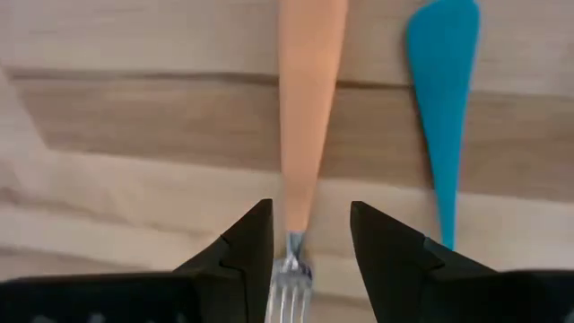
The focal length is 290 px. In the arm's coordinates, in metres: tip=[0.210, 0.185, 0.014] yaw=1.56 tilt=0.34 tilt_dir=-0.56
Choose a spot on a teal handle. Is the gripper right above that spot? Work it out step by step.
Teal handle: at (441, 90)
Where the gripper would land: (325, 178)
Error right in the picture ≈ 0.036 m
Error up in the picture ≈ 0.041 m
Picture right, in the arm's axes = (cos(yaw), sin(yaw)) = (cos(1.56), sin(1.56)) = (0.011, 1.000)
Picture up, in the arm's axes = (-sin(yaw), cos(yaw)) = (-1.000, 0.011)
Move = error right × picture right + error up × picture up = 0.036 × (0.011, 1.000) + 0.041 × (-1.000, 0.011) = (-0.041, 0.036) m
Goal = tip + move = (0.210, 0.185) + (-0.041, 0.036) = (0.169, 0.221) m
Length of the move = √((-0.041)² + 0.036²) = 0.055 m
Lined up (within 0.02 m)? 0.055 ≥ 0.02, so no
